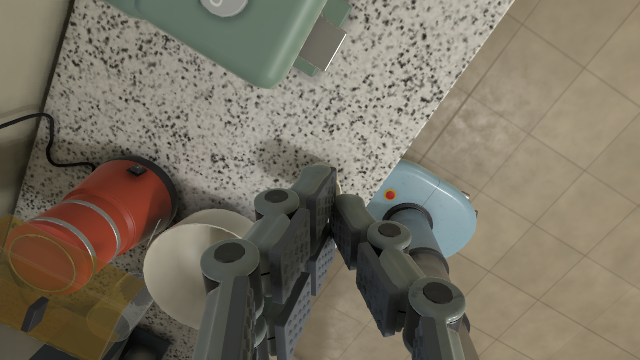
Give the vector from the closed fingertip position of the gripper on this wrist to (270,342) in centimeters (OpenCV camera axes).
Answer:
(-2.0, 3.4, -3.3)

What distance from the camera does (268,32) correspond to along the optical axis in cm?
24.6

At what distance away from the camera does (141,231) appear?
0.590m

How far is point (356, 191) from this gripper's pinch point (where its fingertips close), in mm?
509

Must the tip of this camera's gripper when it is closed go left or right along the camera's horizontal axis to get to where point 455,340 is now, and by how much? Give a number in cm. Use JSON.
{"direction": "right", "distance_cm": 2.9}

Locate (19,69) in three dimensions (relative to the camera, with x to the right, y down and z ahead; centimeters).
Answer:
(-47.0, -17.3, 56.0)

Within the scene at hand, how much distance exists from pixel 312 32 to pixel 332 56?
27 millimetres

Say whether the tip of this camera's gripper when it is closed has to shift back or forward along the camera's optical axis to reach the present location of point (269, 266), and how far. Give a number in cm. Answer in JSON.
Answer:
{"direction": "back", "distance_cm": 5.0}

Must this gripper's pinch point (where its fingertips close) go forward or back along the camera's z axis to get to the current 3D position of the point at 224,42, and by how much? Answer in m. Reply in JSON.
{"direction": "forward", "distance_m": 0.106}

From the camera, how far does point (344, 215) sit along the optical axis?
0.133 meters

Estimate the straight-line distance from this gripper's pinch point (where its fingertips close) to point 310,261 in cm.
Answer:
2.1

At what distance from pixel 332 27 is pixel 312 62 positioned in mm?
34

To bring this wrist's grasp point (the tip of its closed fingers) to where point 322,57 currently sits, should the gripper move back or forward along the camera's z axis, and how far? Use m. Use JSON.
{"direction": "forward", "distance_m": 0.180}

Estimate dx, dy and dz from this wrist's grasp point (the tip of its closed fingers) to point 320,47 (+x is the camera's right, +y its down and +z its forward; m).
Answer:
(-0.005, -0.136, 0.178)

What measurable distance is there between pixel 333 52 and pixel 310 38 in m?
0.024

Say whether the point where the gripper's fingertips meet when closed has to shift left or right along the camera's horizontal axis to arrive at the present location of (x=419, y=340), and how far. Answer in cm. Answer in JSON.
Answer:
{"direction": "right", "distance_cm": 1.9}

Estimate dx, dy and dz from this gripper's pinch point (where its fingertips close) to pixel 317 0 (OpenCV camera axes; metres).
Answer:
(-0.007, -0.139, 0.099)

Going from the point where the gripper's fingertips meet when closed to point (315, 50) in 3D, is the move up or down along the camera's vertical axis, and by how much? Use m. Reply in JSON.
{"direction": "up", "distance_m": 0.134}

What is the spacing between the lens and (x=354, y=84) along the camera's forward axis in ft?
1.914

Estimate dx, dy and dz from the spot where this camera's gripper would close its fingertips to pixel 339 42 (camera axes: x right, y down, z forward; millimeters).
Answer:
(12, -140, 175)
